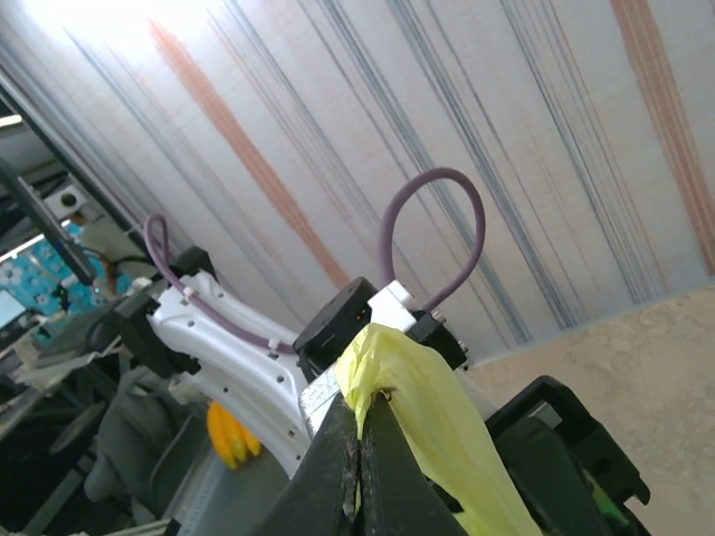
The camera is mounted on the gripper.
- the spot at (528,252) or the spot at (623,448) farther away: spot at (528,252)
- closer to viewer the spot at (286,447) vs the spot at (373,135): spot at (286,447)
- nearer the camera, the spot at (361,176) or the spot at (572,452): spot at (572,452)
- the spot at (286,447) → the spot at (528,252) length (centimetres): 46
- the spot at (401,58) camera depth (centimetres): 58
